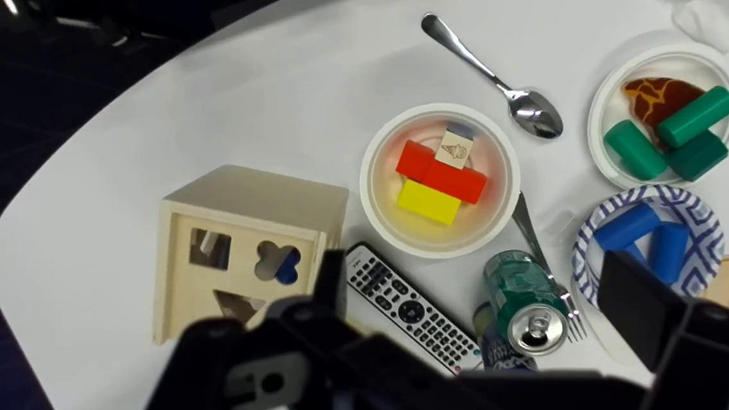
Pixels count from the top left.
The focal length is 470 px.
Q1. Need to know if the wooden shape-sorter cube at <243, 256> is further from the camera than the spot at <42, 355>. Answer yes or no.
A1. no

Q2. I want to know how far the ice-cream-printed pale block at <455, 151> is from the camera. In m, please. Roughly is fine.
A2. 0.48 m

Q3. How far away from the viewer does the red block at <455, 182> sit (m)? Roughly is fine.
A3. 0.48 m

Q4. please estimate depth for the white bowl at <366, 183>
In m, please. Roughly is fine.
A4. 0.48 m

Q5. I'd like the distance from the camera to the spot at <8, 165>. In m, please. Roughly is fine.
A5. 1.39 m

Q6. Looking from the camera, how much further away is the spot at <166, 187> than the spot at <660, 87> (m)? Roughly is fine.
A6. 0.07 m

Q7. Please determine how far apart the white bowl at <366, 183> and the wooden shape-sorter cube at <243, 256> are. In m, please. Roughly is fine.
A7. 0.14 m

